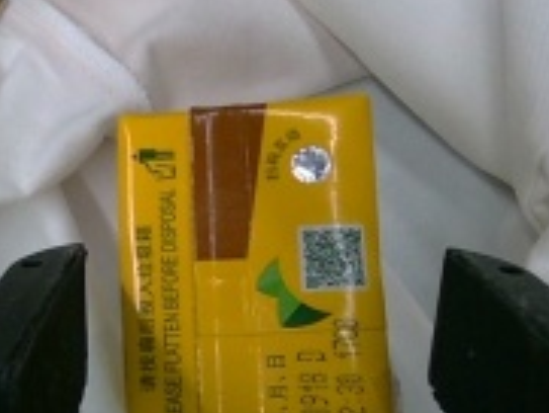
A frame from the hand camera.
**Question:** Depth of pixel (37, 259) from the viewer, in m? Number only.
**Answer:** 0.093

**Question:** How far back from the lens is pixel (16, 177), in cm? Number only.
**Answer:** 17.2

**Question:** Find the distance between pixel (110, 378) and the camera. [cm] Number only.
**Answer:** 17.7

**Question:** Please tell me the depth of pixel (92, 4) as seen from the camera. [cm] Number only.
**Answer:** 20.1

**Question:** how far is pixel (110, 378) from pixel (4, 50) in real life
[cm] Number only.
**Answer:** 10.6

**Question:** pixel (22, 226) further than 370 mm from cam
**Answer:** No.

